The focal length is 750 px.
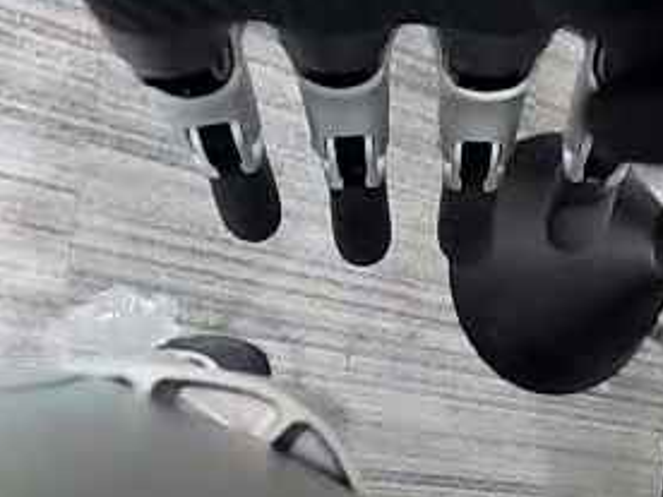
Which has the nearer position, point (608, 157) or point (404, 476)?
point (608, 157)

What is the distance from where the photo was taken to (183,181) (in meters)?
0.618

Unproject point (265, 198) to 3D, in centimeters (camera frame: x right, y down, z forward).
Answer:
(-1.5, -1.1, 17.7)

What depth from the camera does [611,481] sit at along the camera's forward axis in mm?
784

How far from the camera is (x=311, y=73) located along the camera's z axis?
138mm

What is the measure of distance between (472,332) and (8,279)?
400mm

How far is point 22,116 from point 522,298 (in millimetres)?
456

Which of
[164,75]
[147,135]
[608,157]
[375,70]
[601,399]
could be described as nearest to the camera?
[608,157]

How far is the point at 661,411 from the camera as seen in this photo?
813 mm

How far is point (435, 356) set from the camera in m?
0.700

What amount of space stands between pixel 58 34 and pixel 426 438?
44.7 centimetres

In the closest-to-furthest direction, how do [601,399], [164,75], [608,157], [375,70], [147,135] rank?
[608,157], [164,75], [375,70], [147,135], [601,399]

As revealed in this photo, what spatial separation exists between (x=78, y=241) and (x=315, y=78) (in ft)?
1.609

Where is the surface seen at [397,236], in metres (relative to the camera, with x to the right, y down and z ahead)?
(0.061, -0.010, 0.686)

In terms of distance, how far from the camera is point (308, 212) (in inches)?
25.72

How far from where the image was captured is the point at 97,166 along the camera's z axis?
1.962 feet

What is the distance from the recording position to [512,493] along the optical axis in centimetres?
73.2

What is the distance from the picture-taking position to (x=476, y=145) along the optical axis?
0.160m

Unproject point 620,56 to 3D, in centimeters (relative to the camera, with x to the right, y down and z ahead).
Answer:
(2.5, -1.7, 6.7)

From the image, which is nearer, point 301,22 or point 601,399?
point 301,22

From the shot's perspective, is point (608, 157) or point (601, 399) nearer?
point (608, 157)

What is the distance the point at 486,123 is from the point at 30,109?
50.2 cm

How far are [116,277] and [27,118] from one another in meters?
0.126
